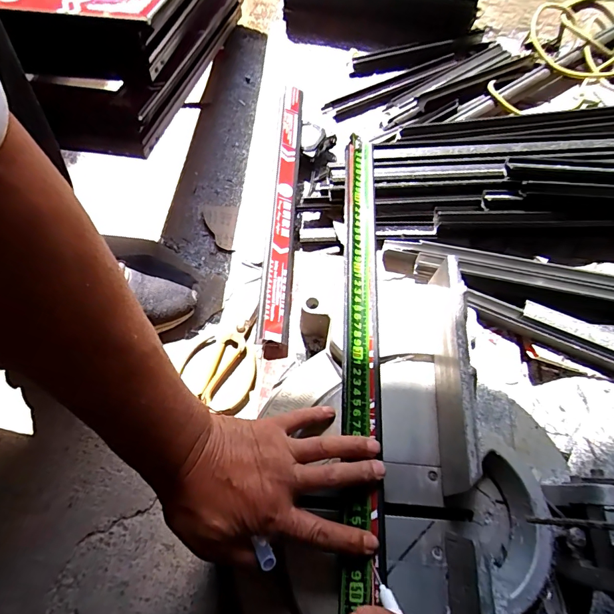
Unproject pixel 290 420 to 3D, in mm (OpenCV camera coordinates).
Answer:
(-15, 103, 361)

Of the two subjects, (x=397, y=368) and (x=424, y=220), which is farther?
(x=424, y=220)

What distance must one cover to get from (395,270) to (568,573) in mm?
367

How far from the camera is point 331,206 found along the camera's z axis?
59.9cm

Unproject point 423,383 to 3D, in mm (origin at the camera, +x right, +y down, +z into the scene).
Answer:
(122, 80, 418)

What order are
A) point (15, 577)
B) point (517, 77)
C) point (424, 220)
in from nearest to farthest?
point (15, 577)
point (424, 220)
point (517, 77)

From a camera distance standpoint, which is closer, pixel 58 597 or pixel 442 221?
pixel 58 597

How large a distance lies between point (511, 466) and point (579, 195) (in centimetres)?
41.1

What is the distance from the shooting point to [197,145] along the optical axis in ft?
2.274

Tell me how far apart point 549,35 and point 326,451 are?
0.940 m

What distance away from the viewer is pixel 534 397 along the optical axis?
0.507 meters

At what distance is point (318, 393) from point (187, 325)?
223mm

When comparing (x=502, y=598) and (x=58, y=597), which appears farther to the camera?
(x=58, y=597)

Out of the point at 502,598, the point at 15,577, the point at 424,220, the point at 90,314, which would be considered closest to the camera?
the point at 90,314

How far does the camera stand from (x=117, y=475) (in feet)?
1.549

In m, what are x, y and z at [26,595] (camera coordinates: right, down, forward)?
(-0.297, 0.305, 0.424)

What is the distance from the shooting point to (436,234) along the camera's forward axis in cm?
57.7

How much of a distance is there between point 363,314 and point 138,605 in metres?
0.387

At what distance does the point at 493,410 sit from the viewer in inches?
15.92

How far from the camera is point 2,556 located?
44.1 centimetres

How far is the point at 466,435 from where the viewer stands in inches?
13.09

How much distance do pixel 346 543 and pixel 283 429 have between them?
10.1cm

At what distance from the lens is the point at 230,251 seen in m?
0.608
